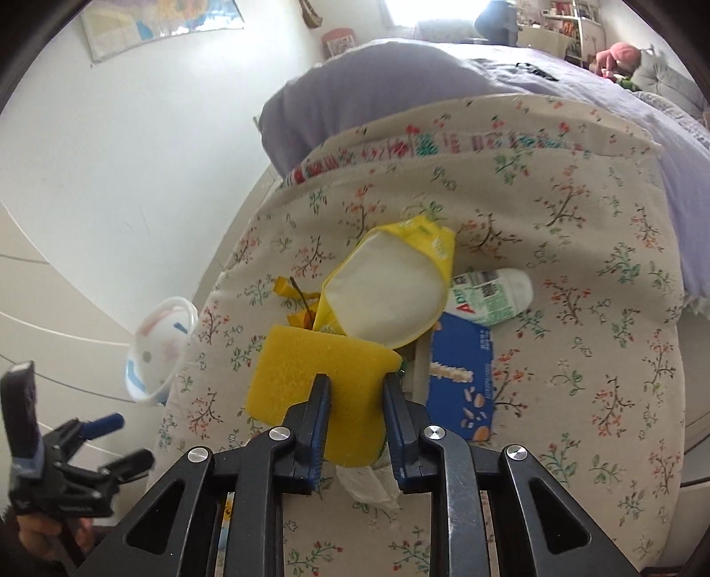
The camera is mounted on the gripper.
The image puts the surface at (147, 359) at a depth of 15.5 inches.
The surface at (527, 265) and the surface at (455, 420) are 6.0 inches apart.
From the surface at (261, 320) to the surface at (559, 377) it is 12.0 inches.
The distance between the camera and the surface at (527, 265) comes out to 8.2 inches.
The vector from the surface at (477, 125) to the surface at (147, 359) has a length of 23.3 inches.
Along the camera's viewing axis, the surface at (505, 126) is 6.6 inches out.
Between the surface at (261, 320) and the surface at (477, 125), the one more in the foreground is the surface at (477, 125).
